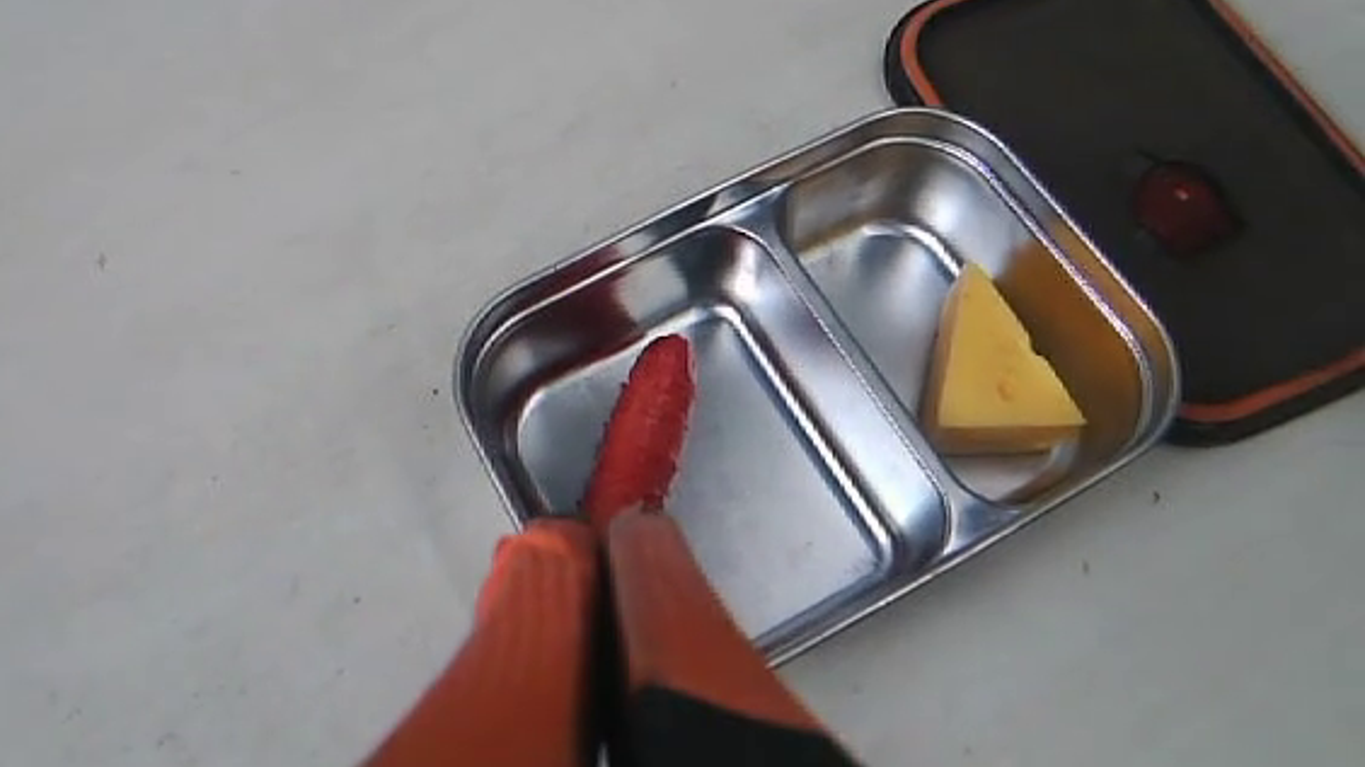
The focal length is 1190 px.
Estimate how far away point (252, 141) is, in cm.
51.8
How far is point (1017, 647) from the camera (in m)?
0.408
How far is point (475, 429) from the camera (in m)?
0.386
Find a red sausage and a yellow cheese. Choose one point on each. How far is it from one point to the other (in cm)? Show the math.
Red sausage: at (647, 427), depth ≈ 42.0 cm
Yellow cheese: at (995, 400), depth ≈ 41.6 cm
Difference across the image ≈ 12.1 cm
Depth difference = 42.0 − 41.6 = 0.4 cm
Total distance = √(difference across the image² + depth difference²) = √(12.1² + 0.4²) = 12.1 cm
